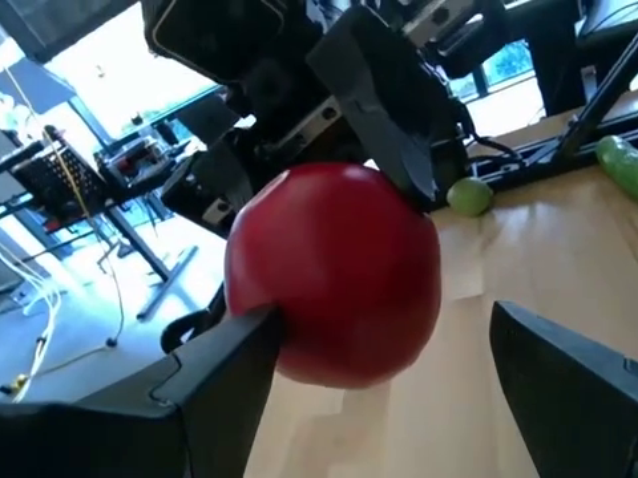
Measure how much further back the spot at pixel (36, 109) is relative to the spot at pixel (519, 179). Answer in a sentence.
Depth difference is 3107 mm.
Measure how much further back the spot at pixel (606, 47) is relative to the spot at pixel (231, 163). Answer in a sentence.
Depth difference is 490 mm.
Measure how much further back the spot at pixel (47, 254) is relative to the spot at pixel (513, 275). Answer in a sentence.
Depth difference is 4118 mm.
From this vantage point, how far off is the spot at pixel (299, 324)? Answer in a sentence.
I'd estimate 109 mm.
